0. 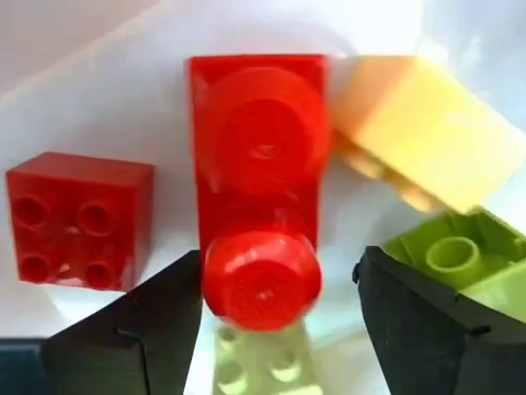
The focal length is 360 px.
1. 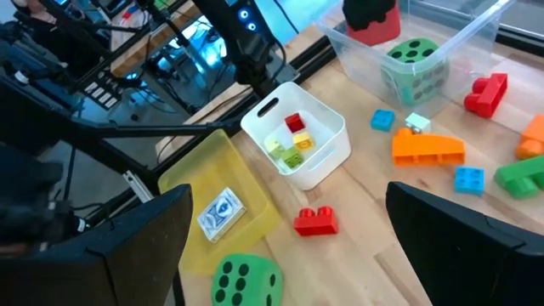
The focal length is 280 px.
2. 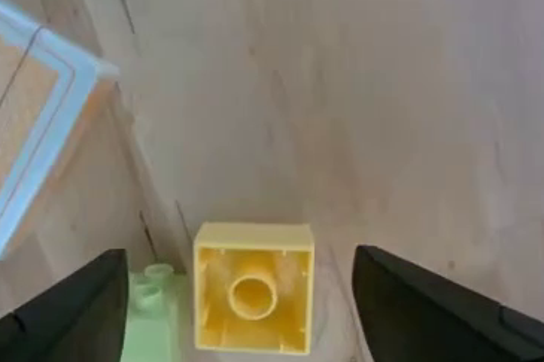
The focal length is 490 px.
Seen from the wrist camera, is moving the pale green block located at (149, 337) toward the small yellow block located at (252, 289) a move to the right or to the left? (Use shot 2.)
right
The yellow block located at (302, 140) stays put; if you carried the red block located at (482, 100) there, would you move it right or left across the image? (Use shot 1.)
left
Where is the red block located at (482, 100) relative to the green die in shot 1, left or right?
right
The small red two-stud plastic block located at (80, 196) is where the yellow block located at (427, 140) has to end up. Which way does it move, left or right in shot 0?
left
